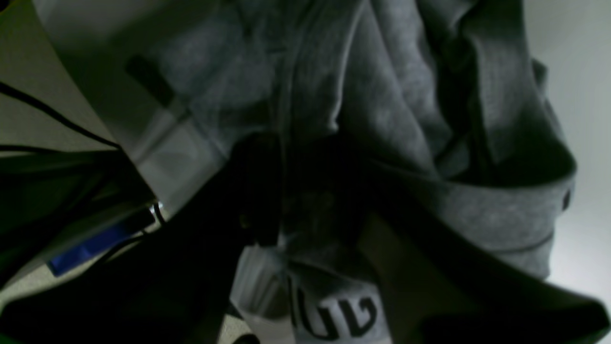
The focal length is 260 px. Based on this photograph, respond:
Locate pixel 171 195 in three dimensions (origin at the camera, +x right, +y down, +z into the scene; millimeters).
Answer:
(-87, 15, 168)

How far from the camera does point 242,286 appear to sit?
6.63 inches

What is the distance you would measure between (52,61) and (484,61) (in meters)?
1.188

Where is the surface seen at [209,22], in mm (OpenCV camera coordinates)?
(-52, -81, 141)

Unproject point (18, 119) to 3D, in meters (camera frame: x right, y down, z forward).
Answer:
(-0.956, -0.176, 0.851)

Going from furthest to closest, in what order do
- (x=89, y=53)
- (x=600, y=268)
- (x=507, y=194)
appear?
(x=600, y=268)
(x=89, y=53)
(x=507, y=194)

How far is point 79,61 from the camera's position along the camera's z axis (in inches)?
5.92

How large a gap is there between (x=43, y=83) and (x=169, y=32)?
3.486 ft

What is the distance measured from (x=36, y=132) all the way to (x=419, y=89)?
121.3cm

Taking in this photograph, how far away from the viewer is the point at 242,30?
0.451 feet

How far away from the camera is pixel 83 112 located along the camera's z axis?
0.864 metres

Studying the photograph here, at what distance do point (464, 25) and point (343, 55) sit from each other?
0.205ft

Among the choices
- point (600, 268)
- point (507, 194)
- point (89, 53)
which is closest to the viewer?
point (507, 194)

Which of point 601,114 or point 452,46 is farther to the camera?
point 601,114

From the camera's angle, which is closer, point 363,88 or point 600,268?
point 363,88

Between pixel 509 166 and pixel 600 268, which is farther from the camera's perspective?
pixel 600 268

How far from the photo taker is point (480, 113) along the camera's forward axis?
0.123m

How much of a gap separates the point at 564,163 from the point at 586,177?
13.9 centimetres

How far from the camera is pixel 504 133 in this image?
122mm

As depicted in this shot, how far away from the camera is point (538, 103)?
0.117 m

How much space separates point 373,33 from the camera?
11.6 centimetres

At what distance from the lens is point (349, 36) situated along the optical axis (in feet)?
0.373

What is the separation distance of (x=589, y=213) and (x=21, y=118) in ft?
4.447
